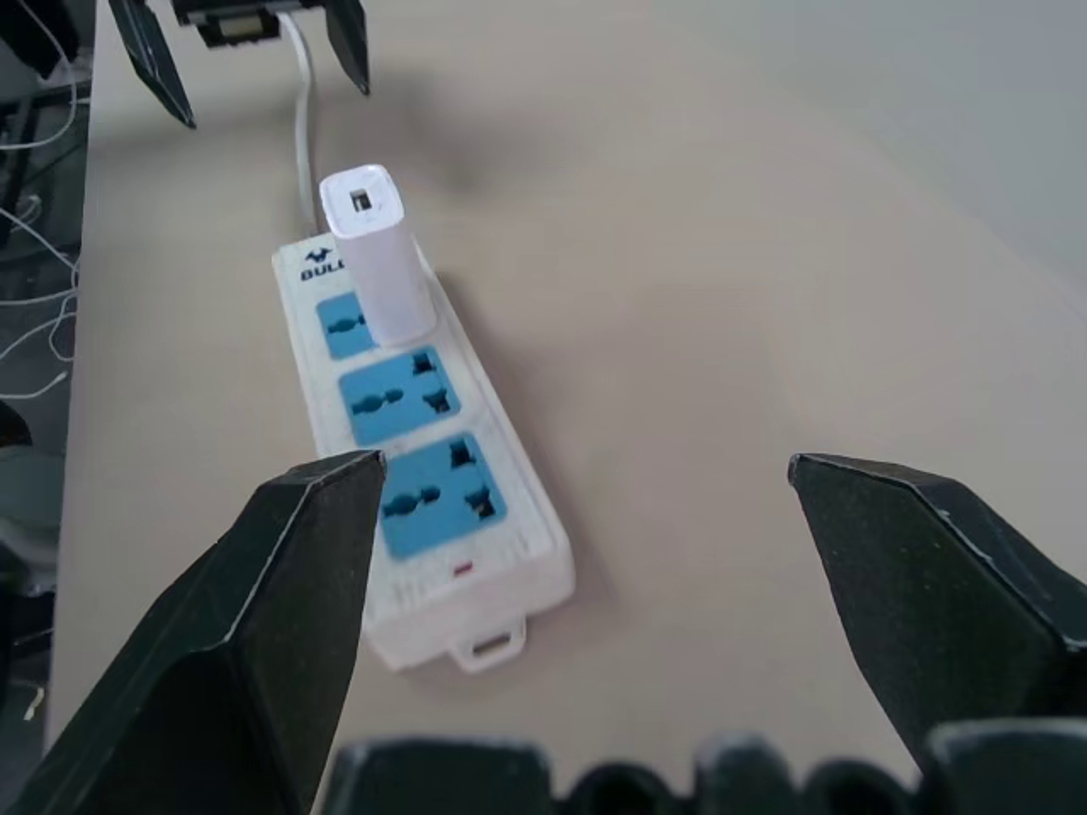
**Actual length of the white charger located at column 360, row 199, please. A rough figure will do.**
6 centimeters

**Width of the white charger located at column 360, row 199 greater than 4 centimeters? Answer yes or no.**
no

